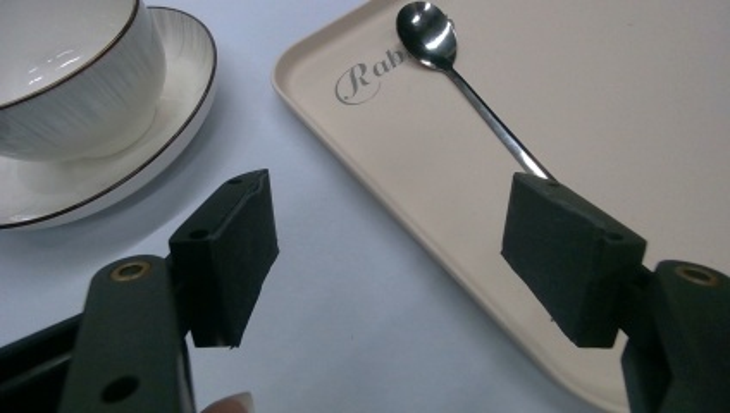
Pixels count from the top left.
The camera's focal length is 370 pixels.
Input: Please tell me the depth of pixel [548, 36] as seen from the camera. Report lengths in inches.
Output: About 9.1 in
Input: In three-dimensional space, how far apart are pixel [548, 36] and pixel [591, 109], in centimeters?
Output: About 6.3 cm
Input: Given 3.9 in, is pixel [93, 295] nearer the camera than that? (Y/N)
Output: Y
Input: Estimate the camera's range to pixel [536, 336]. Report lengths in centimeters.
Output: About 14.5 cm
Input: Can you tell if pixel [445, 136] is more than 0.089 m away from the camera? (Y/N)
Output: Y
